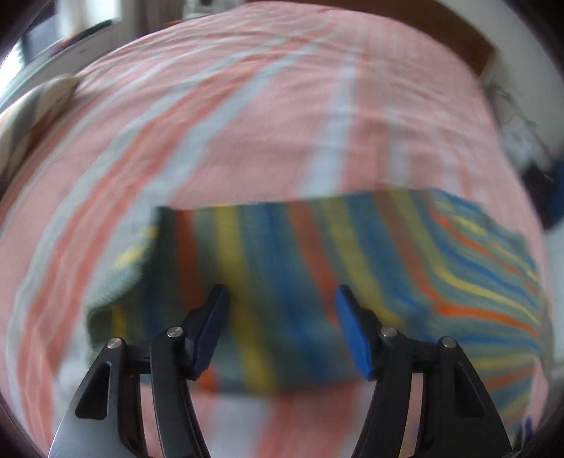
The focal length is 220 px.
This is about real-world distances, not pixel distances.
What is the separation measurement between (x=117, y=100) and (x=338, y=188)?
1.003 feet

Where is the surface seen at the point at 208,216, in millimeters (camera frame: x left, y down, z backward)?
(49, -12, -141)

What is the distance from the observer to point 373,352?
6.7 centimetres

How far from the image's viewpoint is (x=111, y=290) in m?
0.106

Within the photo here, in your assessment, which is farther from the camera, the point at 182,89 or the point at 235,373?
the point at 182,89

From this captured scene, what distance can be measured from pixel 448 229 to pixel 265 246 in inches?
7.40

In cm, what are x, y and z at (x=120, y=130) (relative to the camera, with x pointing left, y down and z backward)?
(17.2, -11.1, -16.6)

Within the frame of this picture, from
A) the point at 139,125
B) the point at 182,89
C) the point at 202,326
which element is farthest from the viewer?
the point at 182,89

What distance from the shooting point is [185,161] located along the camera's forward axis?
15.9 centimetres

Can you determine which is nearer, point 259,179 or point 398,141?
point 259,179

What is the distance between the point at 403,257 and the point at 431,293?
4.0cm

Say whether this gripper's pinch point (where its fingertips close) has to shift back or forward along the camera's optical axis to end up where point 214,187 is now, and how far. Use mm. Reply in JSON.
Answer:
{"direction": "forward", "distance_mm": 21}

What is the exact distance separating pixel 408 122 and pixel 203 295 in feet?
1.177

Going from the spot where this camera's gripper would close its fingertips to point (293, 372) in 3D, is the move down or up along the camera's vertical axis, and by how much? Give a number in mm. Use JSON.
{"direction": "down", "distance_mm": 44}

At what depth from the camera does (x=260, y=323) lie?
0.116 meters

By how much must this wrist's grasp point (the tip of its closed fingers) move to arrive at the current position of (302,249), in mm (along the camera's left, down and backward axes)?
(-14, -24, -11)

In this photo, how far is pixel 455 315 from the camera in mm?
129

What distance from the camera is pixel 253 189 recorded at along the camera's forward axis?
15.7 cm

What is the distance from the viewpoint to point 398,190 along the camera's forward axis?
18.6 centimetres

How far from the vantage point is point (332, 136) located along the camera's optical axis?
20.1cm

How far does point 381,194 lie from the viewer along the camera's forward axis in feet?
0.584

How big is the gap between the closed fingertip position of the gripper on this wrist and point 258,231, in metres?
0.041

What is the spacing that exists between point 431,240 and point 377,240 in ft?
0.215

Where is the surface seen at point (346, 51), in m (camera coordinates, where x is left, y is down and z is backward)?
(-0.185, -0.519, -0.438)

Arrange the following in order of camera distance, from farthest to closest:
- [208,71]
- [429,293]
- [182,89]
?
1. [208,71]
2. [182,89]
3. [429,293]

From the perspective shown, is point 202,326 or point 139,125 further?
point 139,125

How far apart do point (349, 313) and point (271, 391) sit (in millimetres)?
64
